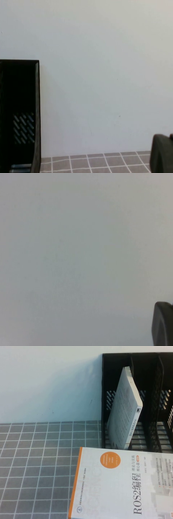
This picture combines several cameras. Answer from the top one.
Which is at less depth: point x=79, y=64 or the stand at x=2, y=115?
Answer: The stand at x=2, y=115.
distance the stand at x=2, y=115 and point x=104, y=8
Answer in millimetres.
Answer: 348 mm.
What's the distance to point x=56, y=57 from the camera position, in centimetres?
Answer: 54.4 cm.
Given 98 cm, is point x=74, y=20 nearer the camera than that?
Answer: Yes.
